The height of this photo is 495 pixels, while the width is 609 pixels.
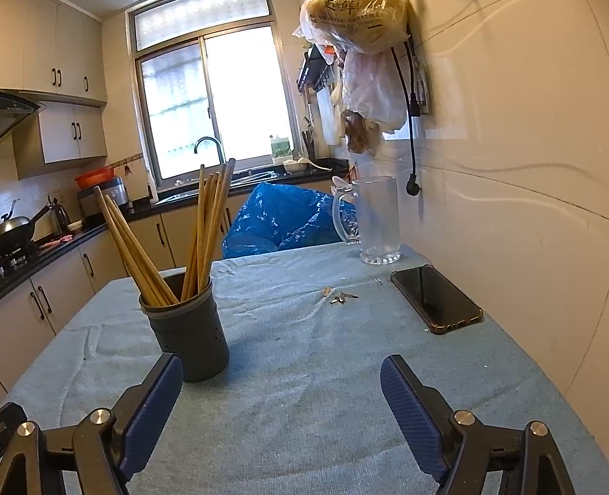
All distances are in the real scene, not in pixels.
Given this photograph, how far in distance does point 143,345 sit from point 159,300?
129 millimetres

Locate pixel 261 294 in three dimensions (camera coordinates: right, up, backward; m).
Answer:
(-0.069, -0.075, -0.462)

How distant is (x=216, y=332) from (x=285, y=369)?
3.32 inches

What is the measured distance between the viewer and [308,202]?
0.919m

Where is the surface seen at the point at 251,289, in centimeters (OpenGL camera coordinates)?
(-8.9, -7.1, -48.3)

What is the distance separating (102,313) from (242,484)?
0.455m

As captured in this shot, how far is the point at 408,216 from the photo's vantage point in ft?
2.717

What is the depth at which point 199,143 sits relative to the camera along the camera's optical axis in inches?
68.68

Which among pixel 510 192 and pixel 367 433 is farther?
pixel 510 192

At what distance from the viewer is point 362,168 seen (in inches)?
49.13

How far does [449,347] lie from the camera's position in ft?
0.923

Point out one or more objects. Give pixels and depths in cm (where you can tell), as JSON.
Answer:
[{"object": "chopsticks", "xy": [201, 230], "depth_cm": 29.9}, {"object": "glass mug", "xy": [374, 220]}, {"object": "black phone", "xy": [435, 298], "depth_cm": 36.7}, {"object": "blue bag", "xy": [286, 220], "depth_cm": 91.5}]

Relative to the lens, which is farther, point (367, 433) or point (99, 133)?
point (99, 133)

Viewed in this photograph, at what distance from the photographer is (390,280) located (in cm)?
45.3

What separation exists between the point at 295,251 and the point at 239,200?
99.6 cm

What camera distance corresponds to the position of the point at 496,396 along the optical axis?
0.201 meters

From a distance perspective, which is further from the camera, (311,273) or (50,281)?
(50,281)

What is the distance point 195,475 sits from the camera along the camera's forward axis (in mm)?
165
